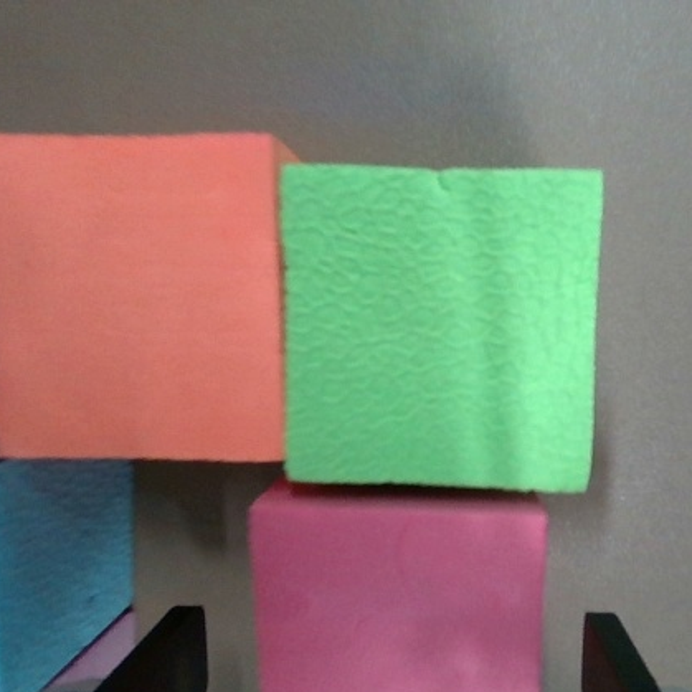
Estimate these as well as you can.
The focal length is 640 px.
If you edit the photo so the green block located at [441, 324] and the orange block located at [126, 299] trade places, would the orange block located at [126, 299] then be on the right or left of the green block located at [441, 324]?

right

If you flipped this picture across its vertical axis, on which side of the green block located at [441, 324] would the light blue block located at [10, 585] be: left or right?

right

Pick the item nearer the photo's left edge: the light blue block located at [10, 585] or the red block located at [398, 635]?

the light blue block

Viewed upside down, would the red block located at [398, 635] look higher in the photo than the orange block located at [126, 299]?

yes

